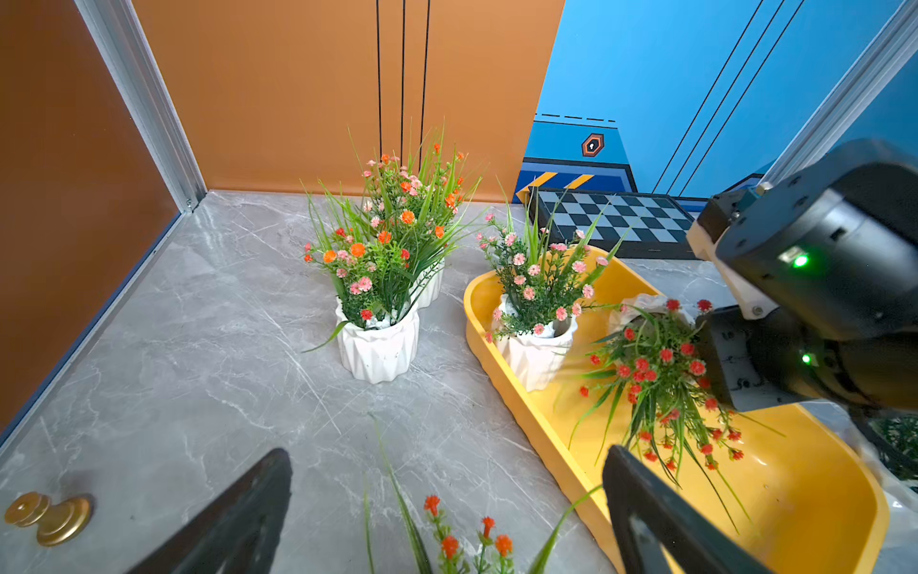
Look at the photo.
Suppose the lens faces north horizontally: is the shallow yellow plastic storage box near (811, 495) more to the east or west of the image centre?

East.

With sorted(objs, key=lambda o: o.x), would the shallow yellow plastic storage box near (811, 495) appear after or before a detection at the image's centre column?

After.

